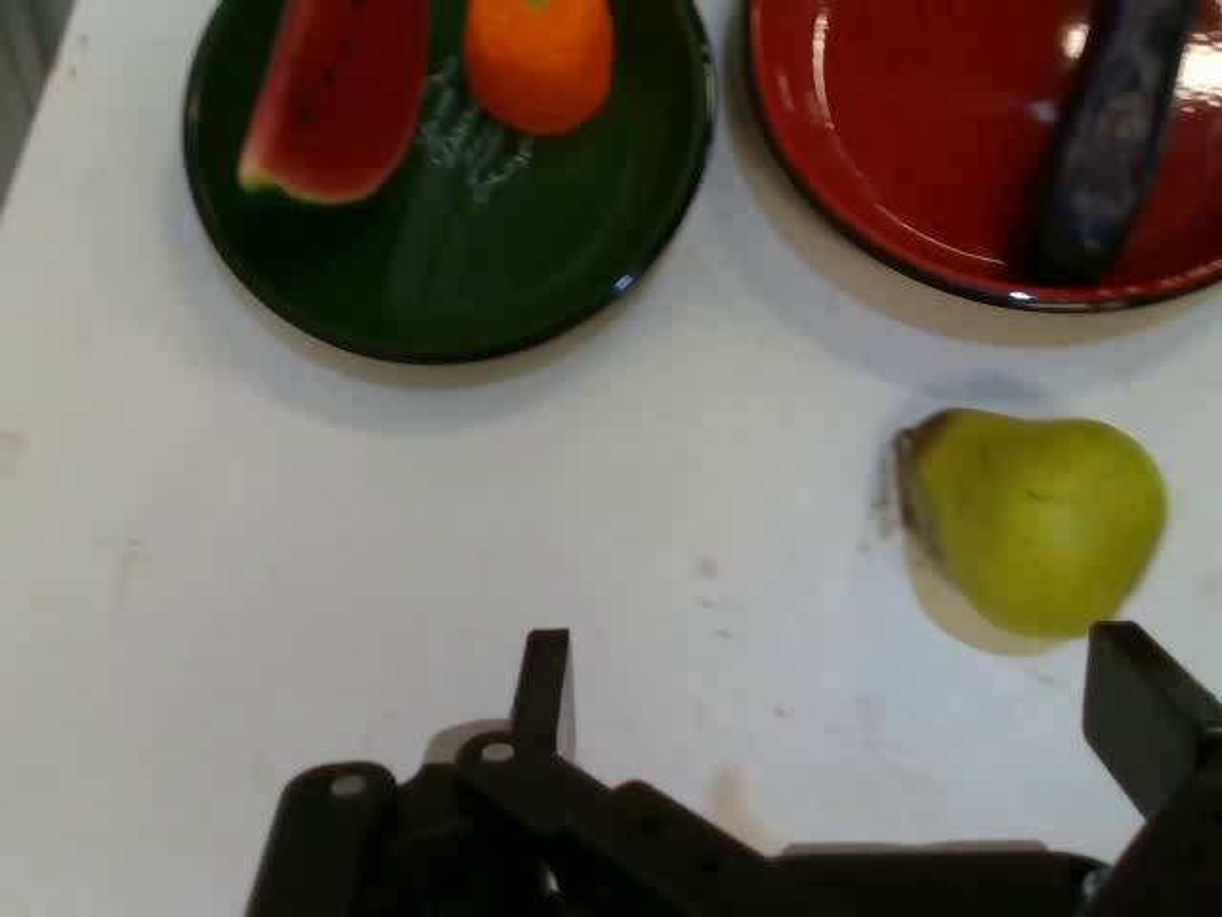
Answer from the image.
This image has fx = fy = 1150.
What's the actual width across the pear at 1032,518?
3.7 inches.

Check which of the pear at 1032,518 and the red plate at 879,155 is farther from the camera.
The red plate.

